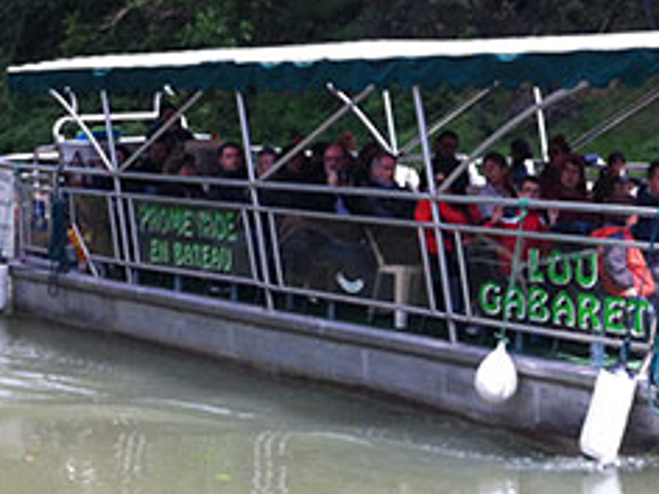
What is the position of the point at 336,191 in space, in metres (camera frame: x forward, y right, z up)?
(11.13, 0.05, 0.38)

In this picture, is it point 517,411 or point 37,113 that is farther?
point 37,113

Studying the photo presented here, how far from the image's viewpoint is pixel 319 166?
39.7ft

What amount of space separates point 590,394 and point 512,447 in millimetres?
815

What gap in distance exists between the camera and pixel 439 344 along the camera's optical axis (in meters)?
10.5

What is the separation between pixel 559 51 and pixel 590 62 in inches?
10.7

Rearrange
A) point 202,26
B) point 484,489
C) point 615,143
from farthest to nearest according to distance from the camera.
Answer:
point 202,26 → point 615,143 → point 484,489

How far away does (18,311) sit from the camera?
52.6 feet

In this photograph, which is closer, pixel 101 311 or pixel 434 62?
pixel 434 62

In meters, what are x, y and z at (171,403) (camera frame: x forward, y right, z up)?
(11.78, -1.10, -1.10)

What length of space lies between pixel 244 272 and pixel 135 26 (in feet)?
101

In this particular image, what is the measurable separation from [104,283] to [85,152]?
6.00 ft

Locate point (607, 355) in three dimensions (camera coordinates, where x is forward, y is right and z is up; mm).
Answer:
(9609, 1641, -648)

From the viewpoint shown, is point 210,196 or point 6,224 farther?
point 6,224

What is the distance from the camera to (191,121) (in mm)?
35253

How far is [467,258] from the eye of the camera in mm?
10349

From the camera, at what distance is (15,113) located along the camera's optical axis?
4298 cm

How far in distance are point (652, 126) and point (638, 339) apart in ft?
64.3

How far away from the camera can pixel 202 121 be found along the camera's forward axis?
3615 cm

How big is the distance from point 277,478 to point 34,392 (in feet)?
10.9

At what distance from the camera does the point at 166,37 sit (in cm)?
3996

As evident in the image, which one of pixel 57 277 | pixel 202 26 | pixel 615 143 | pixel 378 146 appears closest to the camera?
pixel 378 146

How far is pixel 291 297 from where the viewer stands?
12.2 metres
